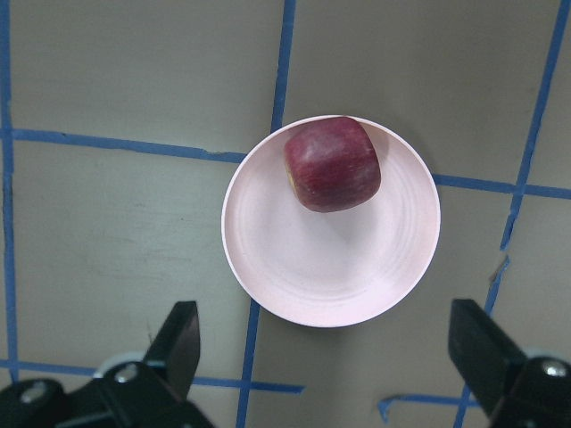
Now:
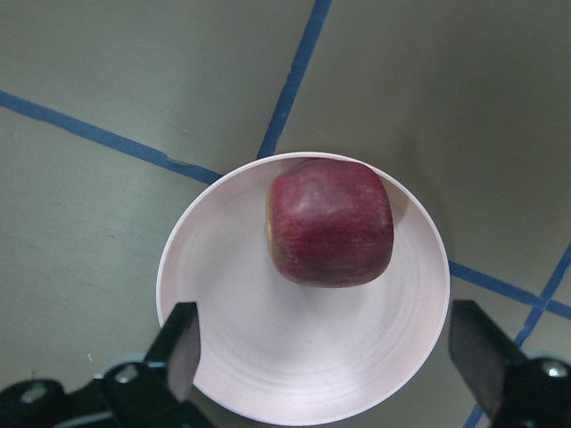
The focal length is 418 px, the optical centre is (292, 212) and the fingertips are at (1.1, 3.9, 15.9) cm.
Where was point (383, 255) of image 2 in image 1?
[373, 173]
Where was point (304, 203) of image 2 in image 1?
[309, 151]
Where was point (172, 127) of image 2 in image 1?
[205, 129]
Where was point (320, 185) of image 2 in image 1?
[317, 137]
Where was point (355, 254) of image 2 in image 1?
[352, 176]
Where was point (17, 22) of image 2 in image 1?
[82, 85]
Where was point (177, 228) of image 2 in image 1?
[228, 197]
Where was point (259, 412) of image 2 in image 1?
[321, 322]
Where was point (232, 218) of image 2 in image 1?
[264, 183]
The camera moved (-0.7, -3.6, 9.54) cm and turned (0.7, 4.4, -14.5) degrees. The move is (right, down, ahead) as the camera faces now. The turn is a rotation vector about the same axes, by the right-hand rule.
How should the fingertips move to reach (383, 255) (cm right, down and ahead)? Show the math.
Match in image 1: (373, 173)
Lens distortion: small
Without the rotation = (373, 173) rotated by (-0.7, -4.4, 14.5) degrees = (347, 196)
Parallax in y = 196 − 255 = -59 px
Pixels from centre = 196 − 212 = -16 px
Depth = (focal length × move down − pixels from centre × move ahead) / parallax = (418 × (-3.6) − (-16) × 9.54) / (-59) = (-1504.8 − (-152.64)) / (-59) = -1352.16 / (-59) = 22.9 cm
Right of the camera = (x − centre x) × depth / focal length = (383 − 292) × 22.9 / 418 = 5.0 cm
Down from the camera = (y − centre y) × depth / focal length = (255 − 212) × 22.9 / 418 = 2.4 cm
Offset = (right, down, depth) − fingertips = (5.0, 2.4, 22.9) − (1.1, 3.9, 15.9) = (3.9, -1.5, 7.0) cm
Is that point where the fingertips would close? no
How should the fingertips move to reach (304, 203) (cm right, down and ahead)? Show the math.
Match in image 1: (309, 151)
Lens distortion: small
Without the rotation = (309, 151) rotated by (-0.7, -4.4, 14.5) degrees = (291, 158)
Parallax in y = 158 − 203 = -45 px
Pixels from centre = 158 − 212 = -54 px
Depth = (focal length × move down − pixels from centre × move ahead) / parallax = (418 × (-3.6) − (-54) × 9.54) / (-45) = (-1504.8 − (-515.16)) / (-45) = -989.64 / (-45) = 22.0 cm
Right of the camera = (x − centre x) × depth / focal length = (304 − 292) × 22.0 / 418 = 0.6 cm
Down from the camera = (y − centre y) × depth / focal length = (203 − 212) × 22.0 / 418 = -0.5 cm
Offset = (right, down, depth) − fingertips = (0.6, -0.5, 22.0) − (1.1, 3.9, 15.9) = (-0.5, -4.4, 6.1) cm
Is that point where the fingertips would close? no
